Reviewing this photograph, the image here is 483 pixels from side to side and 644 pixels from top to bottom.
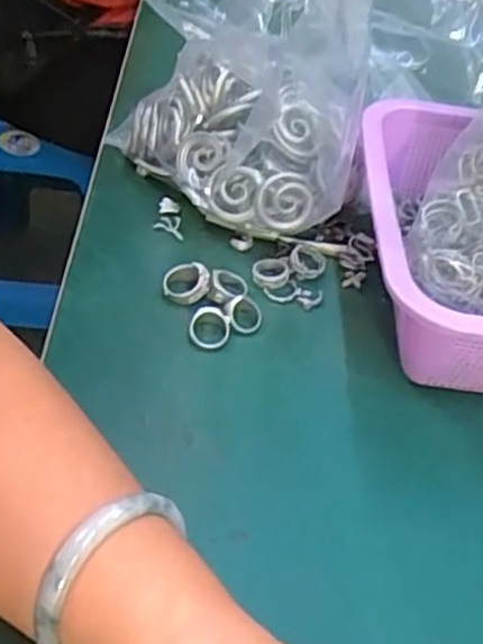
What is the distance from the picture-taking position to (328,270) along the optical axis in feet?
1.567

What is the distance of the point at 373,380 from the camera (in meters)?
0.420

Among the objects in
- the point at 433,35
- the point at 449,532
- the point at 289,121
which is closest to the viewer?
the point at 449,532

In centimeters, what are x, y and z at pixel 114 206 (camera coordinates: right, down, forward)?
(-8.8, -8.0, 50.4)

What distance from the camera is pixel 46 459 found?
0.285 metres

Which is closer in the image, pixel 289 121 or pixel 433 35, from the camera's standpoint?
pixel 289 121

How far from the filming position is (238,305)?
434 mm

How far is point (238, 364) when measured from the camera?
41.5cm

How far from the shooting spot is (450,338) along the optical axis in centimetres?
35.2

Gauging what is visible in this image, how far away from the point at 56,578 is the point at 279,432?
157mm

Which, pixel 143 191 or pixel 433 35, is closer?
pixel 143 191

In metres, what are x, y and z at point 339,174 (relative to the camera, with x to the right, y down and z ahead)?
(0.062, -0.093, 0.456)

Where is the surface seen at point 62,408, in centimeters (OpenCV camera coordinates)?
(-7.6, 3.6, 31.1)

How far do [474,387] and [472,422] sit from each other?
0.065 feet

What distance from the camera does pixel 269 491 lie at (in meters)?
0.359

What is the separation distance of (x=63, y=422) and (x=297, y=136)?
25.0 cm

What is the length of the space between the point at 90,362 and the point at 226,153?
0.171 m

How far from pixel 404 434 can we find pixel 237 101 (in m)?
0.245

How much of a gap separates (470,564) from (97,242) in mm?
290

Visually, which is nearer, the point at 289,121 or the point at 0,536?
the point at 0,536

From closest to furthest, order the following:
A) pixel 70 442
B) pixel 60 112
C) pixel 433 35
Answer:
pixel 70 442 → pixel 433 35 → pixel 60 112

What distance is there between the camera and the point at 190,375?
1.320 ft

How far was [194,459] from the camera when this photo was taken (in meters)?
0.366
